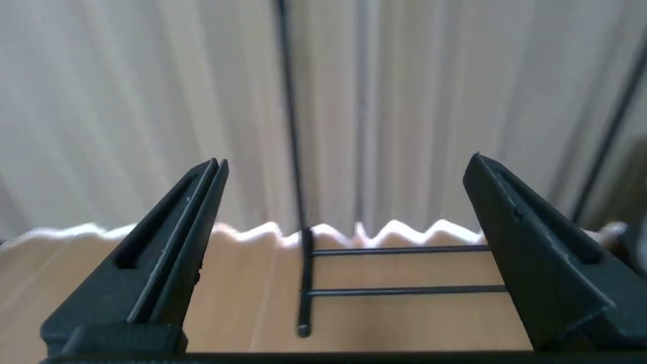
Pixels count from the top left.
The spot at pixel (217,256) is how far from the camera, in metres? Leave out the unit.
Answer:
1.164
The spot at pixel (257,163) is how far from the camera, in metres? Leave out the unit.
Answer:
1.105
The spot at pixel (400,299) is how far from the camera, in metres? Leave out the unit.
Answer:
0.976
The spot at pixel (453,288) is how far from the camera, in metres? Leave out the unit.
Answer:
0.986
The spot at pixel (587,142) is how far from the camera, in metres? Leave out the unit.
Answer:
0.967
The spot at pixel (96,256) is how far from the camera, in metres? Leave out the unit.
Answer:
1.200
